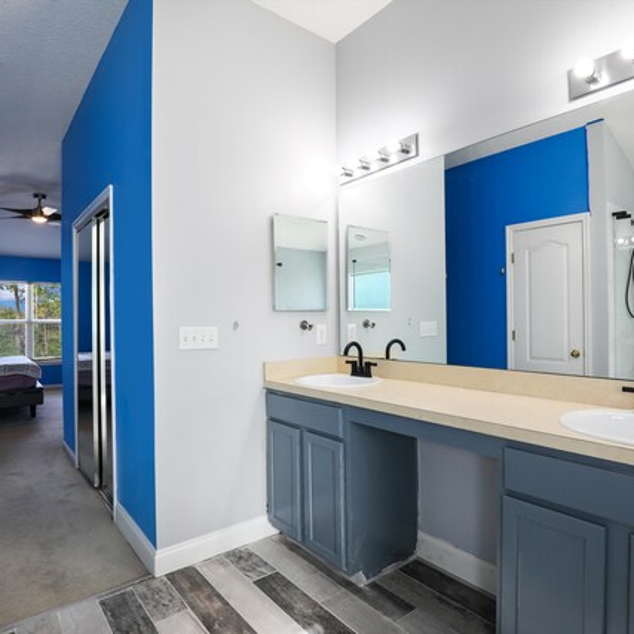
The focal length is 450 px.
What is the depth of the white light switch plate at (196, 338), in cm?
237.7
